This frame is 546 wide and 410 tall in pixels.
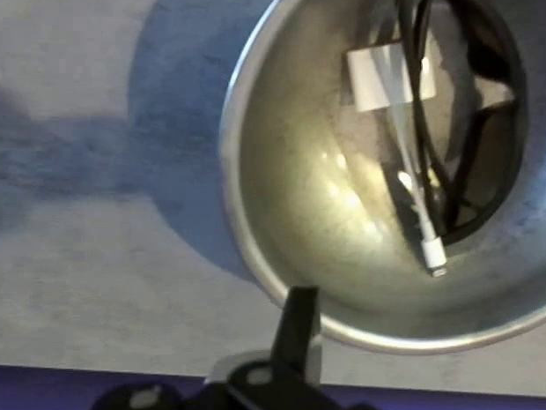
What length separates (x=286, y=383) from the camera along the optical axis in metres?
0.113

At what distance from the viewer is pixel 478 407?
17.45 inches

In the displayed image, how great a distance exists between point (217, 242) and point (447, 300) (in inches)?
4.81

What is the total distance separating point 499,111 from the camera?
1.000 feet

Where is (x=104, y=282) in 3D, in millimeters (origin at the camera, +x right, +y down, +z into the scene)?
(-85, 40, 348)

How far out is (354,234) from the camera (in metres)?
0.315

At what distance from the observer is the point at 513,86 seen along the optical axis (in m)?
0.297

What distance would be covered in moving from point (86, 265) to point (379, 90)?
170 mm

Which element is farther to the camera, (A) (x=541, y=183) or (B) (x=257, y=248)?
(A) (x=541, y=183)

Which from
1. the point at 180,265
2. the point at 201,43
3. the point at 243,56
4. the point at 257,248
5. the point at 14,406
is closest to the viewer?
the point at 243,56

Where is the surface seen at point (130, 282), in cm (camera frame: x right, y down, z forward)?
(-7.2, 4.1, 34.9)

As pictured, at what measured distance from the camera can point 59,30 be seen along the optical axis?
11.04 inches

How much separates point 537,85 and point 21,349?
0.982 ft

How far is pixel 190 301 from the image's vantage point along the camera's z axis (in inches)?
14.19

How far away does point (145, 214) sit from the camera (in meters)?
0.329

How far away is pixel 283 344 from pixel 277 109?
166 millimetres

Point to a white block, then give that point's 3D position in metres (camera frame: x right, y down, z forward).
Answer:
(372, 84), at (0.044, -0.053, 0.285)

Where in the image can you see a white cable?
(434,253)

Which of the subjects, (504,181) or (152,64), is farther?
(504,181)
